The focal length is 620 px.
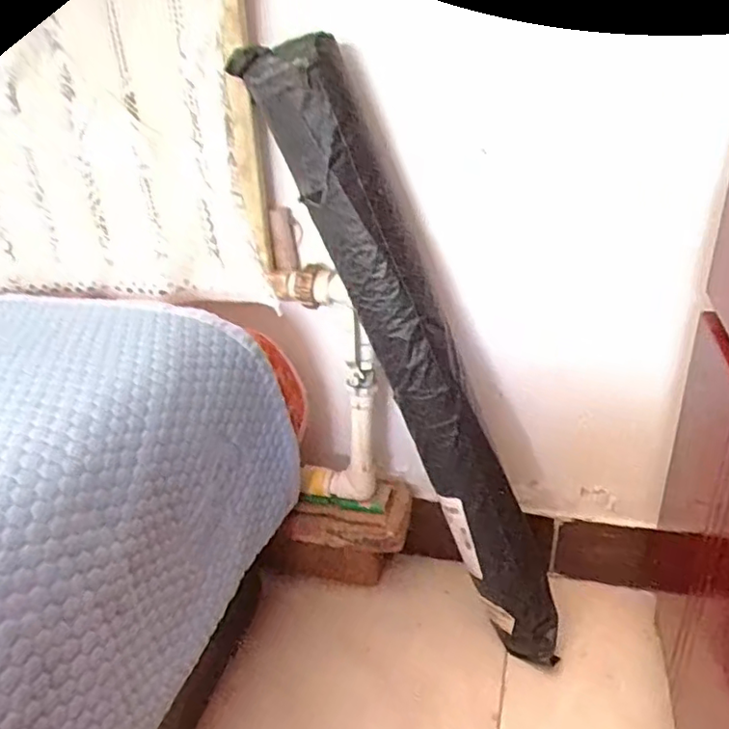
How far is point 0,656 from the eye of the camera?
1.336 feet

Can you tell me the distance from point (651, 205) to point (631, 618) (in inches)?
22.21

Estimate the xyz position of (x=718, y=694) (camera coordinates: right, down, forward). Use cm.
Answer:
(39.2, 36.5, 68.7)

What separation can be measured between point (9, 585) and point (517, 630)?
61.9cm

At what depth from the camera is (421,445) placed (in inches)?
30.14

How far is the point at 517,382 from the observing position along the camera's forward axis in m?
0.859

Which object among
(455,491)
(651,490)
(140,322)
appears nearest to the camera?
(140,322)

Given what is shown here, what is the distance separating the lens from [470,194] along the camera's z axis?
2.413 ft

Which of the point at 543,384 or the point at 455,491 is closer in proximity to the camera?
the point at 455,491

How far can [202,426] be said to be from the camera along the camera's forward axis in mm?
622

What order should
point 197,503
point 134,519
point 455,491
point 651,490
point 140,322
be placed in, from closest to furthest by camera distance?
1. point 134,519
2. point 197,503
3. point 140,322
4. point 455,491
5. point 651,490

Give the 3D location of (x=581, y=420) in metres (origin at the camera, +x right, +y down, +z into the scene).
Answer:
(0.303, 0.079, 0.866)

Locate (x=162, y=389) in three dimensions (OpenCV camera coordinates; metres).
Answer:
(-0.194, 0.024, 0.596)

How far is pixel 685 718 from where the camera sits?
0.696 meters

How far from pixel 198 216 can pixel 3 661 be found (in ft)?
1.731

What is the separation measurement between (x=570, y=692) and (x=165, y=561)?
1.828 feet

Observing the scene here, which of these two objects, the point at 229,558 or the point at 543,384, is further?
the point at 543,384

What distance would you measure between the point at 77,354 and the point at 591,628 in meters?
0.762

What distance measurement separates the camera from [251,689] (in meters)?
0.799

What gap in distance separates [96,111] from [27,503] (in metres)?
0.497

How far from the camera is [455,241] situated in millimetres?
764

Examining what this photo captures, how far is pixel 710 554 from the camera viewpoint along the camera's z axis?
2.822 feet

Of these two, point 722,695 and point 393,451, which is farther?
point 393,451
